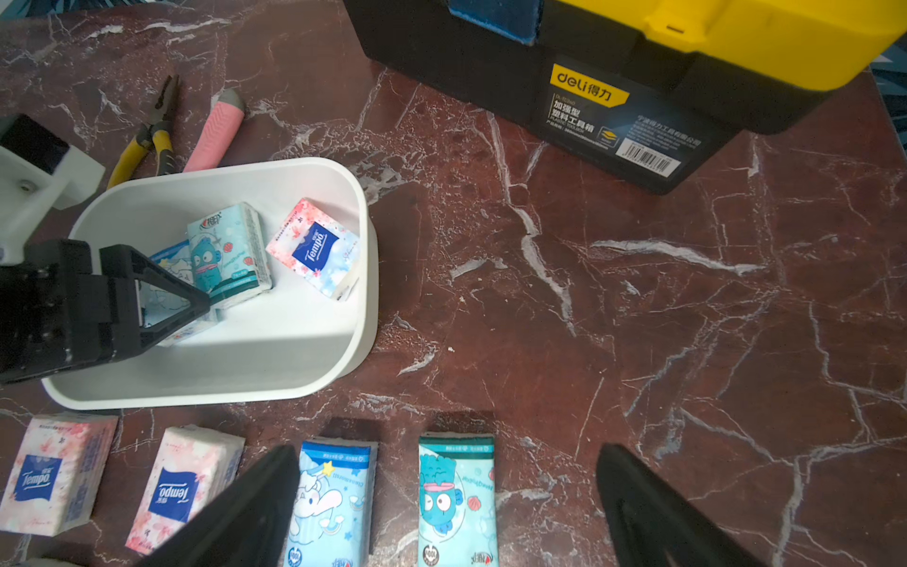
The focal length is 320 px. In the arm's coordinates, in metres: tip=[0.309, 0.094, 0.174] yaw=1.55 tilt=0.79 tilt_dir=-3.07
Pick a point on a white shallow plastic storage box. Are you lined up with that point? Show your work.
White shallow plastic storage box: at (294, 363)
Going straight down, the gripper lands at: (467, 419)
Error right in the image ≈ -0.142 m
Error up in the image ≈ 0.038 m
Image right, in the arm's axes = (cos(yaw), sin(yaw)) = (cos(1.55), sin(1.55)) = (0.021, 1.000)
Image up, in the arm's axes = (-sin(yaw), cos(yaw)) = (-1.000, 0.021)
Move = error right × image right + error up × image up = -0.142 × (0.021, 1.000) + 0.038 × (-1.000, 0.021) = (-0.041, -0.141) m
Goal = tip + move = (0.309, 0.094) + (-0.041, -0.141) = (0.268, -0.047) m
Length of the move = √((-0.041)² + (-0.141)²) = 0.147 m
Lined up (within 0.02 m)? 0.147 ≥ 0.02, so no
